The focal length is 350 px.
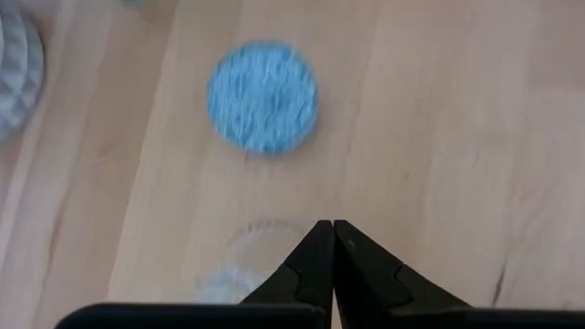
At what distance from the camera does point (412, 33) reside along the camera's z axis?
221 millimetres

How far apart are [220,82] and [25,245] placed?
0.610 ft

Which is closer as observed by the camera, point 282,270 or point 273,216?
point 282,270

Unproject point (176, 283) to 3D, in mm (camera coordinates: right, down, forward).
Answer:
(-75, 77, 223)

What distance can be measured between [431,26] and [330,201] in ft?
0.418

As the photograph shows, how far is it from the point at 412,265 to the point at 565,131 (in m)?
0.118

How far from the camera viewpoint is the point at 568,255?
19.1cm

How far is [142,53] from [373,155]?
17.5cm

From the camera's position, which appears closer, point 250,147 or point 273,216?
point 250,147

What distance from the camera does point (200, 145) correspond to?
23.2 cm

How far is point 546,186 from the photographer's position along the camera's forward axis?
0.647 ft

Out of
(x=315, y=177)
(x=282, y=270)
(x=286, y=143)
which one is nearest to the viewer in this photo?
(x=282, y=270)

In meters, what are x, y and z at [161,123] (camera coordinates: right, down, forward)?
(-0.089, -0.028, 0.239)

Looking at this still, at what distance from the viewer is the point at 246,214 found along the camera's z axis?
0.728 ft

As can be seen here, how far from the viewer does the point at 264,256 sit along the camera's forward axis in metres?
0.217

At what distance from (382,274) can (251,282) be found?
0.531 ft

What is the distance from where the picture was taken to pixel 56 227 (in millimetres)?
241

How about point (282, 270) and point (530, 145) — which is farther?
point (530, 145)

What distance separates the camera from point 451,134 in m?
0.209

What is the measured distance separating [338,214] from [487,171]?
0.092 metres

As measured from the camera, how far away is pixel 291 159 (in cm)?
22.2

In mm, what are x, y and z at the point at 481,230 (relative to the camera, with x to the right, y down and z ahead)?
(110, 39, 200)

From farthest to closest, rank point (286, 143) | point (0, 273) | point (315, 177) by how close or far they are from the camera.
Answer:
point (0, 273), point (315, 177), point (286, 143)
